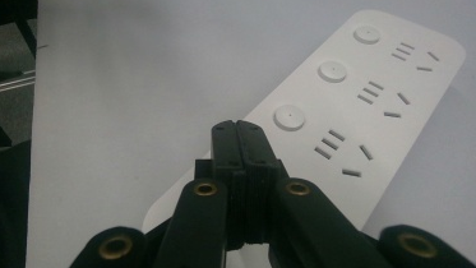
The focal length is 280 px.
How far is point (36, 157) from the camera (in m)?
0.17
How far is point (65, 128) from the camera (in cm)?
18.1
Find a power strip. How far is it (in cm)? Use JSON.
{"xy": [343, 116], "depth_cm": 13.9}
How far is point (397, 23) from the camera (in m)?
0.18
